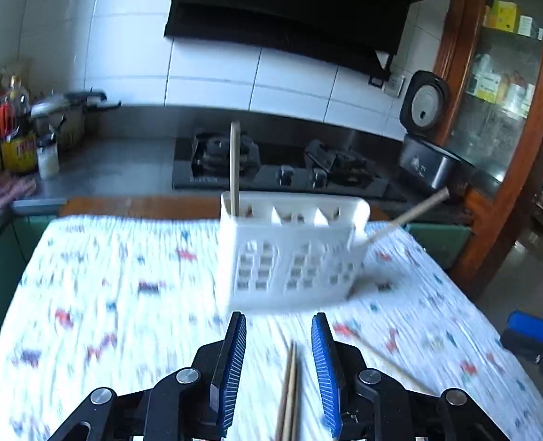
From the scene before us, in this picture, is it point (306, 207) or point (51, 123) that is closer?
point (306, 207)

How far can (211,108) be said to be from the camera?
3.355 feet

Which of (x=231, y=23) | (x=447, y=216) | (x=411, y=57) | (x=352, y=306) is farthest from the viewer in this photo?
(x=411, y=57)

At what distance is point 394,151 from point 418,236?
0.614m

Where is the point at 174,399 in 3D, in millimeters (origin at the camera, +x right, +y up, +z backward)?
(-26, -46, -63)

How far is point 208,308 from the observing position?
35.9 cm

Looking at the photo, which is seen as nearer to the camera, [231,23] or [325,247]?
[325,247]

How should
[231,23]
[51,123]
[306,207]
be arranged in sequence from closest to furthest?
[306,207] < [51,123] < [231,23]

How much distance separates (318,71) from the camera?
1060 mm

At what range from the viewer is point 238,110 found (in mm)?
1058

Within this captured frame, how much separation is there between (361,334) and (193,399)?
0.344 meters

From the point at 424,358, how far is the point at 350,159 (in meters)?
0.777

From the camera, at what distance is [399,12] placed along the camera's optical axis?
34.50 inches

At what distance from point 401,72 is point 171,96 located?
1.011 m

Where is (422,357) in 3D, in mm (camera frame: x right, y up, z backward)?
(212, -188, -333)

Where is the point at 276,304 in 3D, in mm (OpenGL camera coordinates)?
(7, -109, -364)

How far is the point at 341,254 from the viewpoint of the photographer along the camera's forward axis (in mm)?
350

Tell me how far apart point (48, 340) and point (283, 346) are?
0.298m

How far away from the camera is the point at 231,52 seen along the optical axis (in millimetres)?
943

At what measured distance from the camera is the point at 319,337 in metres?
0.102

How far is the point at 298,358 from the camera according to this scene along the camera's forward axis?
0.313 meters

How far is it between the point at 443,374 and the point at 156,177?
2.445 ft

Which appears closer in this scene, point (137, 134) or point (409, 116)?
point (137, 134)
